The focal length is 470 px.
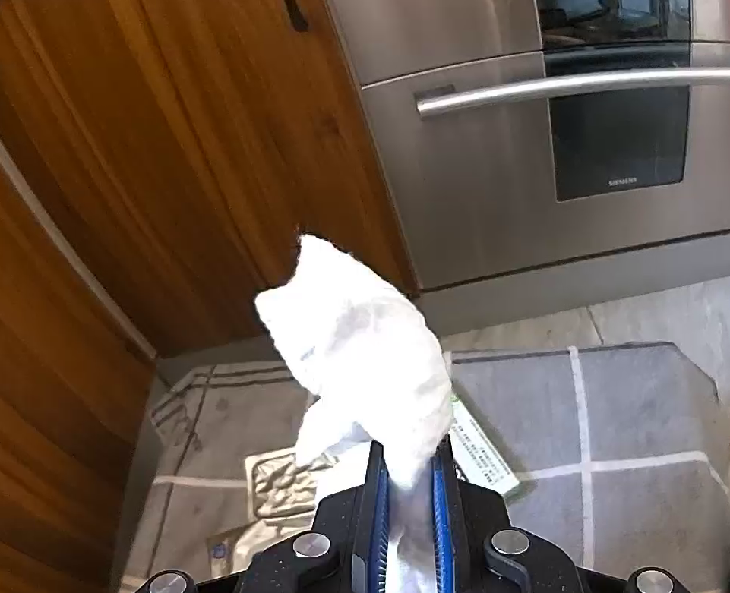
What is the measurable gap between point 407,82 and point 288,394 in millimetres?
339

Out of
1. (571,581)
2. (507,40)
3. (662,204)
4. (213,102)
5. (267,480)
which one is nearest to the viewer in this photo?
(571,581)

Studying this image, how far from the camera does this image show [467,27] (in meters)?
0.409

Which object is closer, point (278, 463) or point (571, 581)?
point (571, 581)

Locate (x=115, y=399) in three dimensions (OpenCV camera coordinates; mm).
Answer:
(-381, 146, 623)

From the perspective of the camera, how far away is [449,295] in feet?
2.200

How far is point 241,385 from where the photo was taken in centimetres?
47.5

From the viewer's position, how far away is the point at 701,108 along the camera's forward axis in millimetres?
434

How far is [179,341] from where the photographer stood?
730 millimetres

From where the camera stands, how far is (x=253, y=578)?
6.3cm

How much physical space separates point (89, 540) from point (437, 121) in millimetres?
672

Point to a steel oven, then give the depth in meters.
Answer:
(580, 64), 0.423 meters

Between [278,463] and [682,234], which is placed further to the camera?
[682,234]

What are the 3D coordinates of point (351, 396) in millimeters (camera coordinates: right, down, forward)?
(-3, 22, 102)

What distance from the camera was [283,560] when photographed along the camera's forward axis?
6.8 cm

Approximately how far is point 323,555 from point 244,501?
13.74 inches

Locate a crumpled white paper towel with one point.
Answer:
[366,361]

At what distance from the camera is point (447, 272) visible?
63.7cm

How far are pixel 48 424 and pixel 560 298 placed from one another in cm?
74.6
